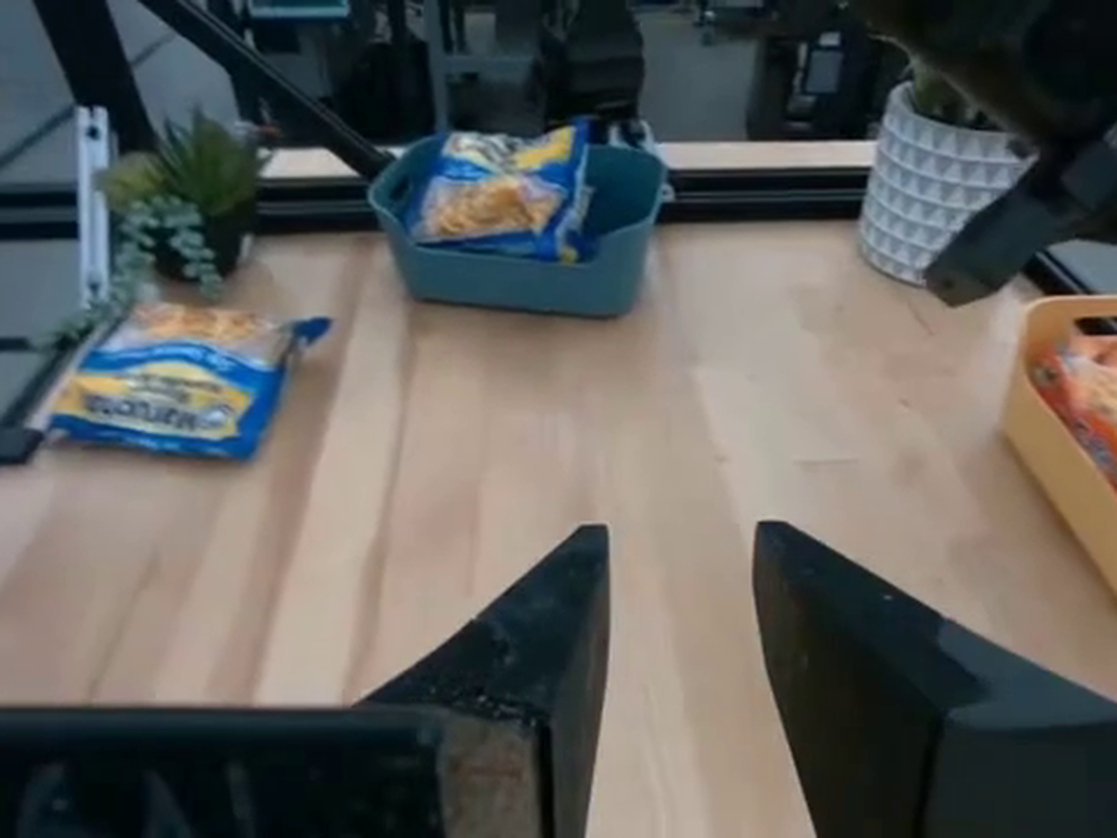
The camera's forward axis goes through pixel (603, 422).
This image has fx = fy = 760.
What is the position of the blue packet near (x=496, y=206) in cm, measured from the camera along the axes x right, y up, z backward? (-7.3, 14.6, -50.4)
